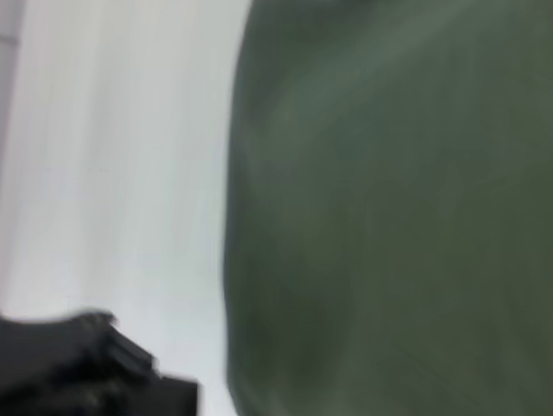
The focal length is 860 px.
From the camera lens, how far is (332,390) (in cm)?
34.0

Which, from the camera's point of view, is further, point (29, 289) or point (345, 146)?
point (29, 289)

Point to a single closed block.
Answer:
(172,409)

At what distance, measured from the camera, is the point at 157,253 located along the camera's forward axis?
1.699ft

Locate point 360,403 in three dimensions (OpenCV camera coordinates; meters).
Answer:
(0.032, 0.074, 0.324)

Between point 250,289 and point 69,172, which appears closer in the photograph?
point 250,289

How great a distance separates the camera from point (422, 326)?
0.994 feet

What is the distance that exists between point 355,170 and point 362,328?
0.205ft

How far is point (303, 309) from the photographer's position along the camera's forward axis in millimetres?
360

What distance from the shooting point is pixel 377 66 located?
0.344m

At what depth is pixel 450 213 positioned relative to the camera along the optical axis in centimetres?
29.9

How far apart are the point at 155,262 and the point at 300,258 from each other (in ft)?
0.578

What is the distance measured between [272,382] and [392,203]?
103 millimetres

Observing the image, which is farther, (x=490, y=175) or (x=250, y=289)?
(x=250, y=289)

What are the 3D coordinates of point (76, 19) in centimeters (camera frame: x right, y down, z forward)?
(-15.9, -15.0, 70.5)

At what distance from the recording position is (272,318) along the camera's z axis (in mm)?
378

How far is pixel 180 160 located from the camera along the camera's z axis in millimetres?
511

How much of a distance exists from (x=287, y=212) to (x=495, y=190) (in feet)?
0.373
